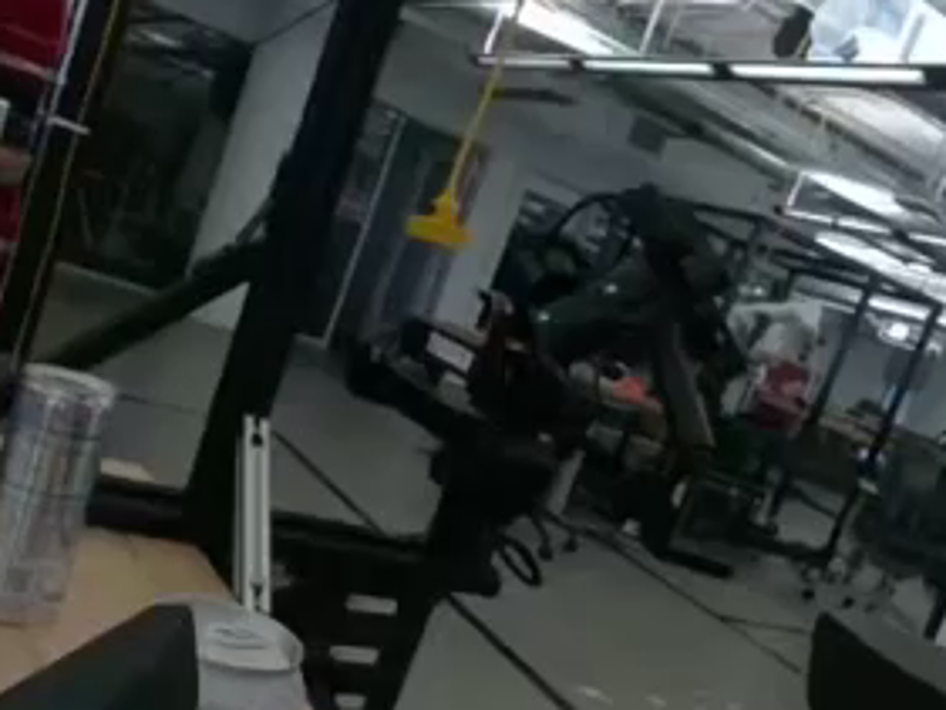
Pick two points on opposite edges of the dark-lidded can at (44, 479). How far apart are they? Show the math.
Actual size ≈ 14.0 cm
Endpoints: (8, 619), (73, 372)
Apparent size = √((73 − 8)² + (619 − 372)²) = 255 px
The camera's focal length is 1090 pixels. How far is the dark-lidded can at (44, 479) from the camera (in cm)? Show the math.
Distance = focal length × actual size / apparent size = 1090 × 14.0 / 255 = 59.8 cm
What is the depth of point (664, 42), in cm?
495.9
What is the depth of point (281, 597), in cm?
87.6
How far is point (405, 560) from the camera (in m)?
0.929
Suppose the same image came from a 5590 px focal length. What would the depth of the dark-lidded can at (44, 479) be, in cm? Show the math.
Distance = focal length × actual size / apparent size = 5590 × 14.0 / 255 = 306.9 cm
